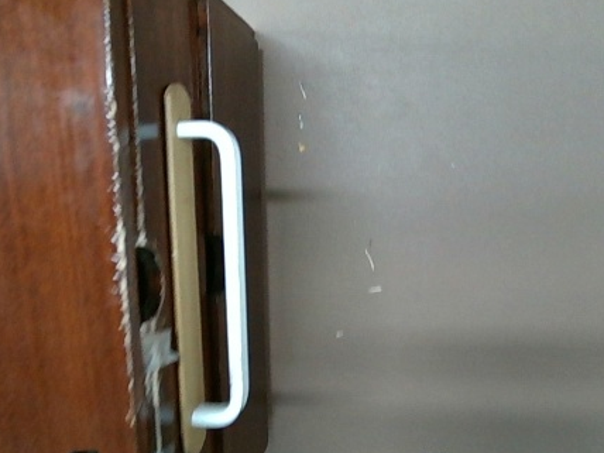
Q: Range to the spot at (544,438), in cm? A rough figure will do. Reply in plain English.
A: 41 centimeters from the camera.
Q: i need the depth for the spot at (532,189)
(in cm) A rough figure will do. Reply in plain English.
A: Approximately 40 centimeters.
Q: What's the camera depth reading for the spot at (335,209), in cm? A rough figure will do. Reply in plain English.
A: 43 centimeters or so.
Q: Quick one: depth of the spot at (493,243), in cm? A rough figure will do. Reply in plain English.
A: 41 centimeters, roughly.
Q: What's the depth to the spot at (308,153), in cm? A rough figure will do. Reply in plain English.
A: Somewhere near 43 centimeters.
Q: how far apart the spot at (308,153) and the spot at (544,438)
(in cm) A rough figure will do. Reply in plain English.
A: 29 centimeters
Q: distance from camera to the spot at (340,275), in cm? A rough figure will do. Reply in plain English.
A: The spot at (340,275) sits about 44 centimeters away.
